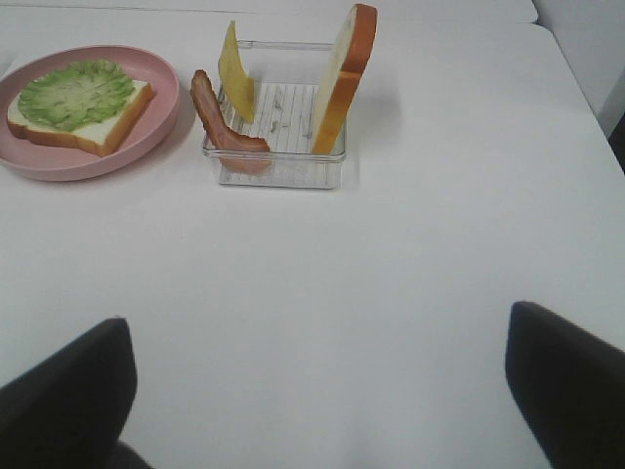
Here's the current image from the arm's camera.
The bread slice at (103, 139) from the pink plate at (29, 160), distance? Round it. 3 inches
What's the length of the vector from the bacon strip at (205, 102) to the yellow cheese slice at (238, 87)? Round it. 4 inches
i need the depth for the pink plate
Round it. 19 inches
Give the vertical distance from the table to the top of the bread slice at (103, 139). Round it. 1 inch
